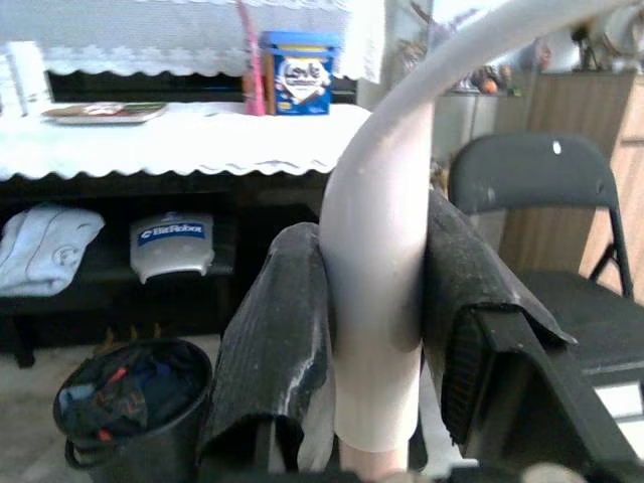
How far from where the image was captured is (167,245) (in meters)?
0.883

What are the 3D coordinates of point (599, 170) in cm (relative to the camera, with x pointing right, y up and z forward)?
(64.4, 14.5, 93.8)

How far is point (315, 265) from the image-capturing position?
7.4 centimetres

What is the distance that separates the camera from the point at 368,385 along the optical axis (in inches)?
3.44

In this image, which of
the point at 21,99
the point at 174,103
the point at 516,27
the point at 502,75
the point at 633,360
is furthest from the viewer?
the point at 502,75

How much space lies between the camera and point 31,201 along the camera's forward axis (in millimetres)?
903

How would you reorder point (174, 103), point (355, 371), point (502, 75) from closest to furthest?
1. point (355, 371)
2. point (174, 103)
3. point (502, 75)

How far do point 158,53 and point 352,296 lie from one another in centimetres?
110.6

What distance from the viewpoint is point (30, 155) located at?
791mm

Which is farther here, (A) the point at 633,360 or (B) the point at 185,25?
(B) the point at 185,25

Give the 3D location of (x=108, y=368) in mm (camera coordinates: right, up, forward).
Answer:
(-450, -285, 847)

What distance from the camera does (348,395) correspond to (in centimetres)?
9.1

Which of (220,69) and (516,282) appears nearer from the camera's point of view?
(516,282)

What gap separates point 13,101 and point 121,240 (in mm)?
364

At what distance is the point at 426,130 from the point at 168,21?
111.2 centimetres

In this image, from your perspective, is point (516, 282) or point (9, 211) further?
point (9, 211)

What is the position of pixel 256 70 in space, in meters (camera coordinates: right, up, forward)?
(-0.139, 0.342, 0.852)

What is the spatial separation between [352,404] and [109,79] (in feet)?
3.740

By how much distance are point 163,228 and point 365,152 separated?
933 mm

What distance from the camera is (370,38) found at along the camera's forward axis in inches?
41.80

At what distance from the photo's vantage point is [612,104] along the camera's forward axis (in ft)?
3.669

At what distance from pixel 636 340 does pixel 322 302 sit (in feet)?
3.180

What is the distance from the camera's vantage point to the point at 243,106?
3.304 feet
